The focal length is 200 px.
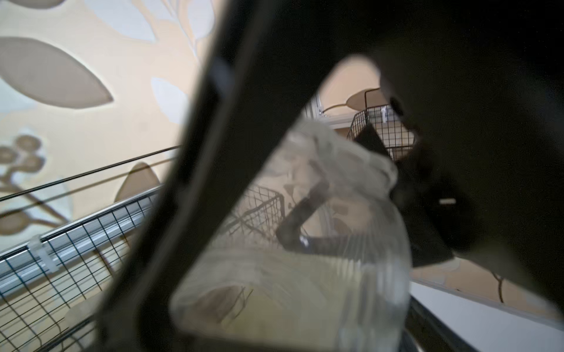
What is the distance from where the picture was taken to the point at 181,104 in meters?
0.305

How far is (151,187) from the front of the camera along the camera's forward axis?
0.276 meters

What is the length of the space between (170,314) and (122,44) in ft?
1.056

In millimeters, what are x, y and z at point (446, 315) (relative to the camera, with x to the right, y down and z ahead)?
(363, 287, 431)

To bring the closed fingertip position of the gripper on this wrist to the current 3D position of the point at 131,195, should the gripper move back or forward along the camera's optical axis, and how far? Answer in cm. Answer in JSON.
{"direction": "forward", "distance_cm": 16.5}

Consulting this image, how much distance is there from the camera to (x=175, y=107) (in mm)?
298

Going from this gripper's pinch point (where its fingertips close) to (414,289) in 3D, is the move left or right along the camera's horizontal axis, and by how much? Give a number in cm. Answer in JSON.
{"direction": "right", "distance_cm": 33.9}

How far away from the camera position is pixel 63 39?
21.3 cm

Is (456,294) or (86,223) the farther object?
(456,294)

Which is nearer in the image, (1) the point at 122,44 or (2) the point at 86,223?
(2) the point at 86,223

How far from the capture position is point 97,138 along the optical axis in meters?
0.235

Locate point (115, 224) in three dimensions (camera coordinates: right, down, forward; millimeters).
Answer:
(-193, 53, 228)

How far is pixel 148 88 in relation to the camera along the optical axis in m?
0.272

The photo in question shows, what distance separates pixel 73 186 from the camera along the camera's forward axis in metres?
0.220

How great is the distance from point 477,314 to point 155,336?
62.7 cm

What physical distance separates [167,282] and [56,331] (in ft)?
0.995

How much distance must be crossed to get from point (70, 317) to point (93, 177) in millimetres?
149

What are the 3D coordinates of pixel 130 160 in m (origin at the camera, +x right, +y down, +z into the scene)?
(-0.199, -0.019, 0.259)

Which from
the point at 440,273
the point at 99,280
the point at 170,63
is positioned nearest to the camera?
the point at 99,280

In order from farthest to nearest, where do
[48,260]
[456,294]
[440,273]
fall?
1. [440,273]
2. [456,294]
3. [48,260]

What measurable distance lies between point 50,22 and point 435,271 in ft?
2.744

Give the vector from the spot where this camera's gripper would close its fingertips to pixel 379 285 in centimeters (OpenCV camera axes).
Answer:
(3.7, -1.2, -2.2)

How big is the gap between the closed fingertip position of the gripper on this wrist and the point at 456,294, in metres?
0.607

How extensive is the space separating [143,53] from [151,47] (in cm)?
1.4

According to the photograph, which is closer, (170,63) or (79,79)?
(79,79)

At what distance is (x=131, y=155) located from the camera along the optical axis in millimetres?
259

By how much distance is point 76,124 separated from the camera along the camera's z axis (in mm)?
222
